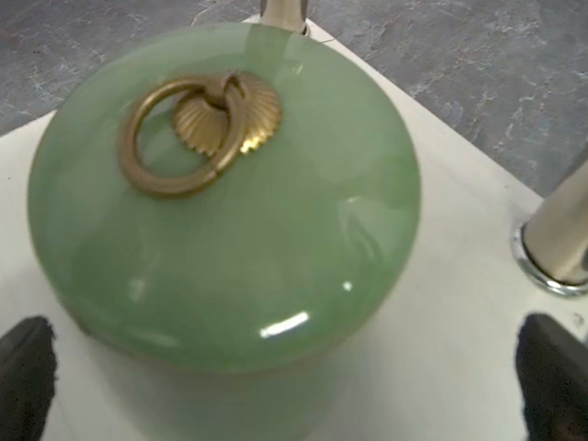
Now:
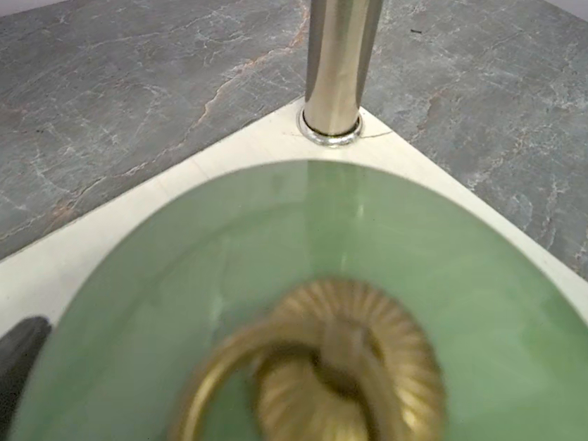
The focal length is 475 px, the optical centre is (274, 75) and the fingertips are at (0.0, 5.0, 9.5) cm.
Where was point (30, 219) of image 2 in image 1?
[32, 121]
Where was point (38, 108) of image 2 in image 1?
[33, 33]
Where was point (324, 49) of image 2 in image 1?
out of view
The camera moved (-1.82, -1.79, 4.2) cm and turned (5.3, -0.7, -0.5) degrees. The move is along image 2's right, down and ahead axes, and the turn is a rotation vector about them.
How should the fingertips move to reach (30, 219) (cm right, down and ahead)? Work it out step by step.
Same point in image 1: (32, 121)
Lens distortion: small, but non-square pixels can throw off triangulation
Estimated depth ≈ 24.8 cm
Right of the camera ≈ -12.8 cm
Down from the camera ≈ 7.1 cm
Offset = (right, down, depth) − fingertips = (-12.8, 7.1, 24.8) − (0.0, 5.0, 9.5) = (-12.8, 2.1, 15.3) cm
If I closed now, would that point be between the fingertips? no
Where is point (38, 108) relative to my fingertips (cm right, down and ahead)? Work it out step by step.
Same point in image 1: (33, 33)
Lens distortion: small, but non-square pixels can throw off triangulation
Estimated depth ≈ 31.1 cm
Right of the camera = (x − centre x) × depth ÷ focal length = (38 − 274) × 31.1 ÷ 475 = -15.5 cm
Down from the camera = (y − centre y) × depth ÷ focal length = (108 − 75) × 31.1 ÷ 475 = 2.2 cm
Offset = (right, down, depth) − fingertips = (-15.5, 2.2, 31.1) − (0.0, 5.0, 9.5) = (-15.5, -2.8, 21.6) cm
If I closed now, would that point be between the fingertips? no
